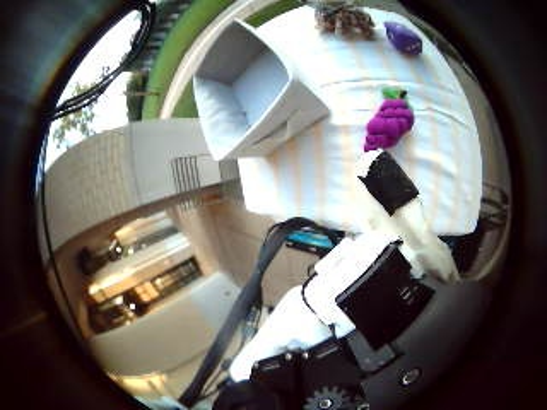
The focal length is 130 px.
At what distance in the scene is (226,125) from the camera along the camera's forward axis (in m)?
0.306

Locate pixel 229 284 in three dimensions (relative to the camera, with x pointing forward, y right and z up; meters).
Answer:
(3.303, -1.242, -2.426)

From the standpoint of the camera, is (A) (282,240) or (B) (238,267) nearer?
(A) (282,240)

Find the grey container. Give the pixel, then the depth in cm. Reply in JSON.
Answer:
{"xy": [248, 89], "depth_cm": 32.4}

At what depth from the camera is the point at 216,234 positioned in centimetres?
286.4

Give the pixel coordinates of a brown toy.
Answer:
[346,19]

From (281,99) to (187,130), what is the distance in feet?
4.850

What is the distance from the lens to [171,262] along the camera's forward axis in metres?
4.689

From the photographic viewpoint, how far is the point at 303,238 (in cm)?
45.4

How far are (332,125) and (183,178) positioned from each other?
1.275m

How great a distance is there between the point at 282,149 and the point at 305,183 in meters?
0.108

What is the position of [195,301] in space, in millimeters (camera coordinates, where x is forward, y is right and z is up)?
(2692, -2135, -2788)

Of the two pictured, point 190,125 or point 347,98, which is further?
point 190,125

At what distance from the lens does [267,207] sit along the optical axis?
424 mm

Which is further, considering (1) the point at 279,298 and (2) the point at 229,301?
(2) the point at 229,301

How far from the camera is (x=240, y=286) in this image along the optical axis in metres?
3.080

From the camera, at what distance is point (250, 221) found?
182.9cm

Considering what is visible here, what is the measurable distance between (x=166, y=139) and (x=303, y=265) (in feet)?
6.701

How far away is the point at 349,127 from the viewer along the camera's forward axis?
0.707 ft

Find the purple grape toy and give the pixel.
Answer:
[390, 123]
